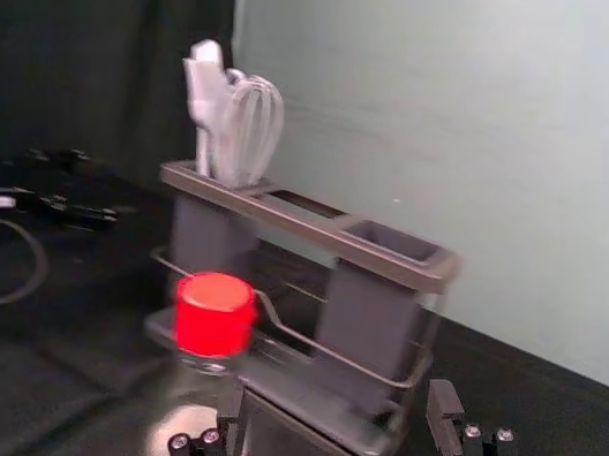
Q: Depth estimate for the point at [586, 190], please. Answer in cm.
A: Approx. 71.6 cm.
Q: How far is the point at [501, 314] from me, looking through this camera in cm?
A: Approx. 82.7 cm.
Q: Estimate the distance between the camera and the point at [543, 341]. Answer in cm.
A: Approx. 80.0 cm.
